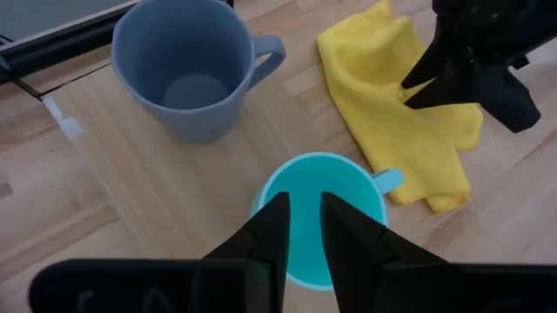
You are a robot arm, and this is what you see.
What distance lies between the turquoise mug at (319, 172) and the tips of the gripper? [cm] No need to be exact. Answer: 10 cm
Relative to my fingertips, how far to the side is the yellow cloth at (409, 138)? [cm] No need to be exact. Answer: 14 cm to the right
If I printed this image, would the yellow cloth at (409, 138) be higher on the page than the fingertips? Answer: yes
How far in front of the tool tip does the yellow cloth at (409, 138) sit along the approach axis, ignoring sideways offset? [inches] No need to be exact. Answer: 9 in
